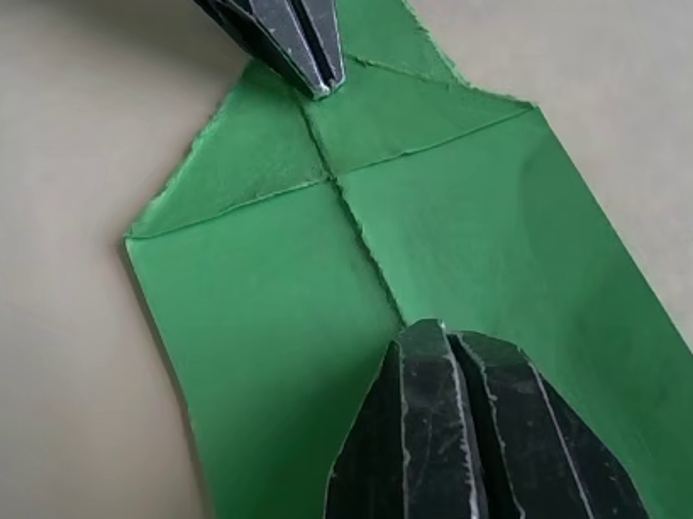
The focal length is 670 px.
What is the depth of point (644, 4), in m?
0.138
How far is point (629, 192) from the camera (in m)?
0.118
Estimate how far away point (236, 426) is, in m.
0.102
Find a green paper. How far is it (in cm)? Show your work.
Pixel: (410, 195)
Opposite edges: (189, 423), (581, 179)
Span in pixels = √((581 − 189)² + (423 − 179)²) = 462 px
Physical span ≈ 7.8 cm
Depth = focal length × physical span / span in pixels = 670 × 7.8 / 462 = 11.3 cm
